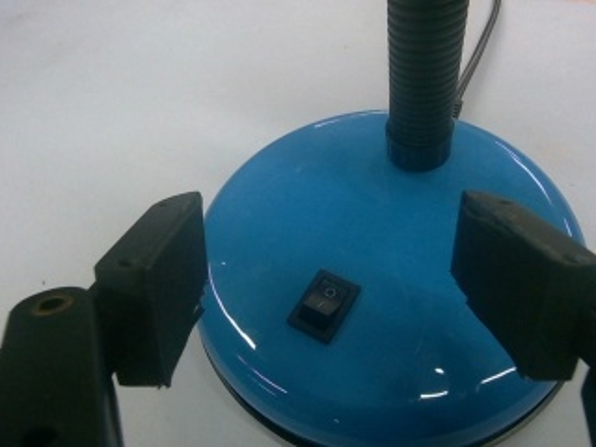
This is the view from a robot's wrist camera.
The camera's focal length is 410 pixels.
depth of the point at (x=572, y=159)	17.4 cm
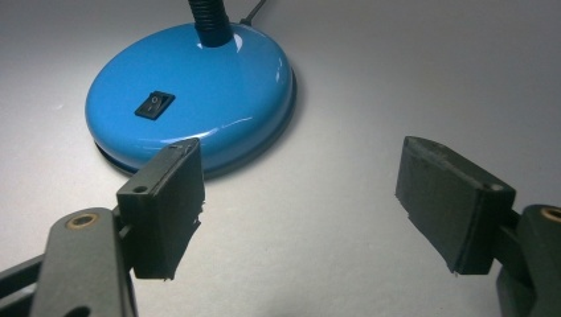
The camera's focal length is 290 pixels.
depth of the rocker switch located at (x=155, y=105)	17.0 cm
